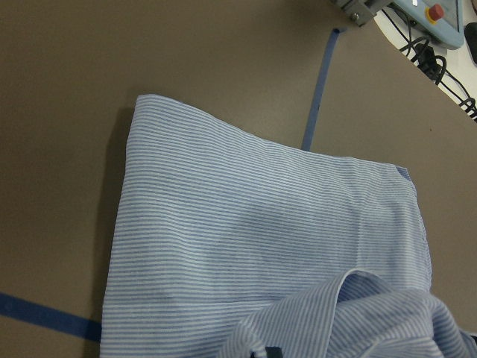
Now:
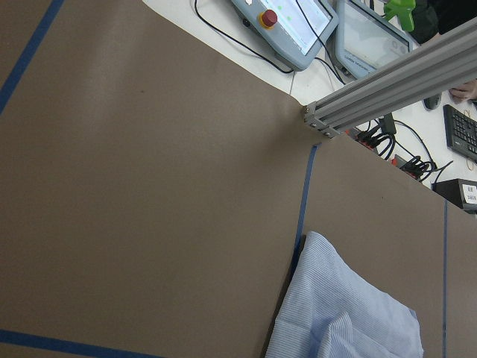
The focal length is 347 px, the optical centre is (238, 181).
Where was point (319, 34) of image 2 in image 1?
out of view
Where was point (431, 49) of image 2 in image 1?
out of view
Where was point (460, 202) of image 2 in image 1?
out of view
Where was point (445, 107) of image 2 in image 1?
out of view
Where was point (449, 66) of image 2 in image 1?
out of view
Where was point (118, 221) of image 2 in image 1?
out of view
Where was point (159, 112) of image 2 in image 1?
out of view
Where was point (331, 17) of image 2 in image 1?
out of view
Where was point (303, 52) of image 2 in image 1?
out of view
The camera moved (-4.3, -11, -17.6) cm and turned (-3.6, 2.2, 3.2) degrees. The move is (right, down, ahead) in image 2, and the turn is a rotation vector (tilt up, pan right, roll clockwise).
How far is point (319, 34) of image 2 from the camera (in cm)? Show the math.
Match in image 1: out of view, so can't triangulate
Depth by eye ≈ 75.3 cm
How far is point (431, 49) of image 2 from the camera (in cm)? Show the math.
Match in image 1: out of view, so can't triangulate
Depth by eye ≈ 39.8 cm
